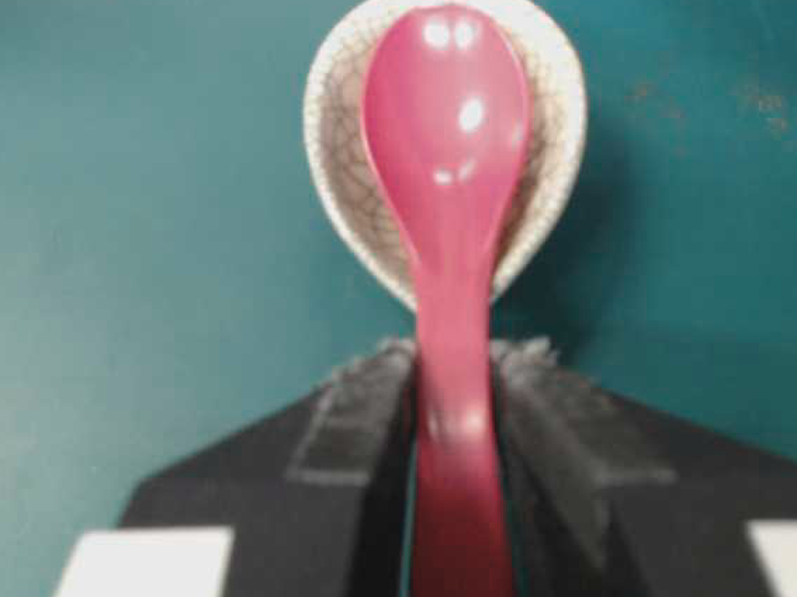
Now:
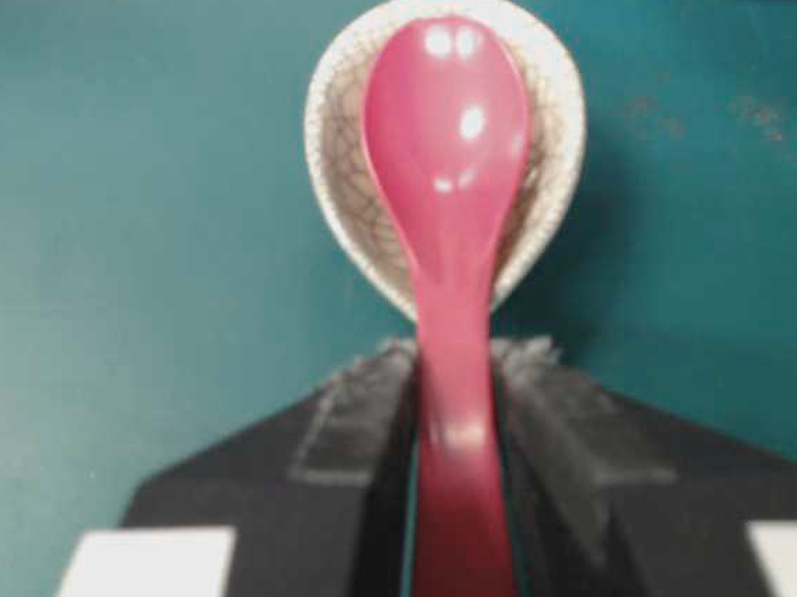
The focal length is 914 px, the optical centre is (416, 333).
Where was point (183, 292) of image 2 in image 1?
[182, 286]
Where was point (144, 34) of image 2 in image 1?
[140, 25]
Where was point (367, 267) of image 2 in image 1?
[367, 258]
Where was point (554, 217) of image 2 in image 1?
[555, 206]
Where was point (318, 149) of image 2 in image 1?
[317, 140]
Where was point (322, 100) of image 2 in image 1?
[321, 90]
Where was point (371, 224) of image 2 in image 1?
[371, 214]
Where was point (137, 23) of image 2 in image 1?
[133, 13]
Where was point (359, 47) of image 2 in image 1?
[358, 36]
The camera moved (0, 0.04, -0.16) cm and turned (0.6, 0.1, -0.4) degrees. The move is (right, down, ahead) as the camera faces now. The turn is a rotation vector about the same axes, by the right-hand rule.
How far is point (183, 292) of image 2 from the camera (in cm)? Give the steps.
In image 1: (182, 286)
Lens distortion: small
Without the rotation = (182, 286) rotated by (-0.6, -0.1, 0.4) degrees = (181, 294)
Shift in x = 181 - 183 = -2 px, too small to triangulate
Depth ≈ 21.7 cm
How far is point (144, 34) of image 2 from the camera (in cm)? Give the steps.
In image 1: (140, 25)
Lens distortion: small
Without the rotation = (140, 25) rotated by (-0.6, -0.1, 0.4) degrees = (141, 34)
Shift in x = 141 - 144 = -3 px, too small to triangulate
Depth ≈ 25.8 cm
